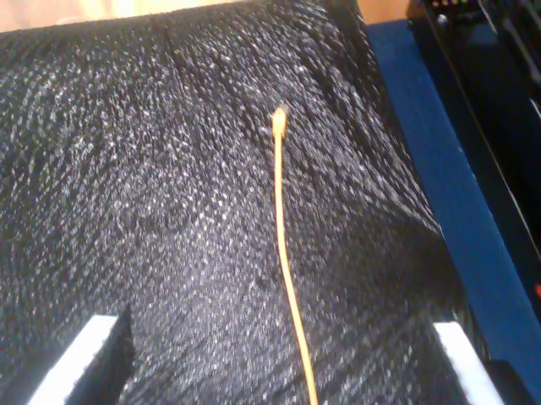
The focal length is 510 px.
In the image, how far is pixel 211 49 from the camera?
0.542m

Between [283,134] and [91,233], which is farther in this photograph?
[283,134]

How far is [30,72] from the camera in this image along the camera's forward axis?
1.697ft

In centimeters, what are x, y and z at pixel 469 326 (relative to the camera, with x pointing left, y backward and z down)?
(-16.5, -44.5, 10.8)

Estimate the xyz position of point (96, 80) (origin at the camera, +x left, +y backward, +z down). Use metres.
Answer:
(0.180, -0.518, -0.120)

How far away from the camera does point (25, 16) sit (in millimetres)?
662

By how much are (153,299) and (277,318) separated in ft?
0.351

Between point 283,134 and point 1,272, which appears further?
point 283,134

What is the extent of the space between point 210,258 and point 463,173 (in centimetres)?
28.7

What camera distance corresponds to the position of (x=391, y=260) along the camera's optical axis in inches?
18.40

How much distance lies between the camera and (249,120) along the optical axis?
0.514m

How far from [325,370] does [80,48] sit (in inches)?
15.62

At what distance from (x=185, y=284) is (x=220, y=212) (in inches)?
2.90

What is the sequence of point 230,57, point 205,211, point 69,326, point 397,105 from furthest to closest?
1. point 397,105
2. point 230,57
3. point 205,211
4. point 69,326

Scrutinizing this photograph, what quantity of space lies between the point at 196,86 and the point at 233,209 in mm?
139

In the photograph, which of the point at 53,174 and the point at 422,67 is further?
the point at 422,67

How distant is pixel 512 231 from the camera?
0.506 m

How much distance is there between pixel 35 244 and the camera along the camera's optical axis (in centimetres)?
45.1

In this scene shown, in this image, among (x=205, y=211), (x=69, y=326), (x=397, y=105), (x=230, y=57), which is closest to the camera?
(x=69, y=326)

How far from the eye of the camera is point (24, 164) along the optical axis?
1.571 feet

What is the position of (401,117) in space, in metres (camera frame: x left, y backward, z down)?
(-0.139, -0.579, -0.093)

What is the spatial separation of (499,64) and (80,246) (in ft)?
1.583

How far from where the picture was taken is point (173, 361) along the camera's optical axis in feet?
1.376
